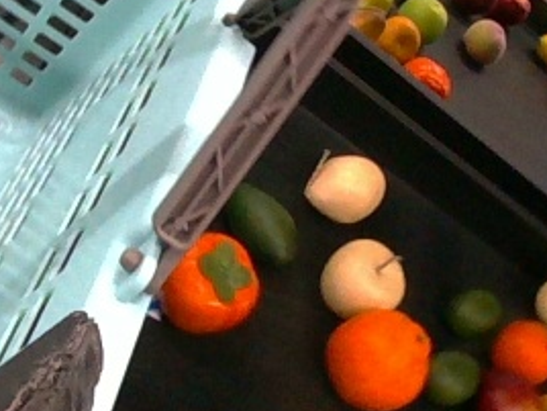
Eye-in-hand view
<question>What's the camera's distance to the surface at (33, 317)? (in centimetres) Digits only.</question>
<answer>26.0</answer>
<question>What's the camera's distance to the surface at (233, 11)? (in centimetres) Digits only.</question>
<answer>34.0</answer>
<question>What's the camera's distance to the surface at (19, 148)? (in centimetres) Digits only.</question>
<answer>47.1</answer>
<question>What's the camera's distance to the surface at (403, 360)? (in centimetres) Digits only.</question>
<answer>73.8</answer>
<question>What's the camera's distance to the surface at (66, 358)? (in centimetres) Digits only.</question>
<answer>9.3</answer>
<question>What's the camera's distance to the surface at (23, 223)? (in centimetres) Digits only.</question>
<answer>36.1</answer>
